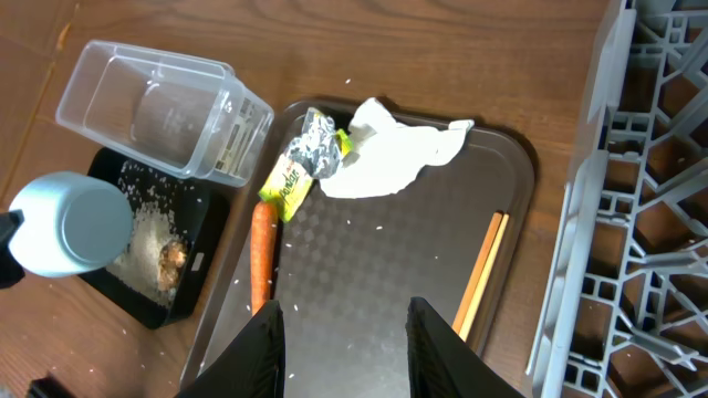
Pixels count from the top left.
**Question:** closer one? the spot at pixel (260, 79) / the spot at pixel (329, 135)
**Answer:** spot at pixel (329, 135)

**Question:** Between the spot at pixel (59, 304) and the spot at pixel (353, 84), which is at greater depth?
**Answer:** spot at pixel (59, 304)

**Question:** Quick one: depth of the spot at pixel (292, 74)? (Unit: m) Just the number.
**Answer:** 0.468

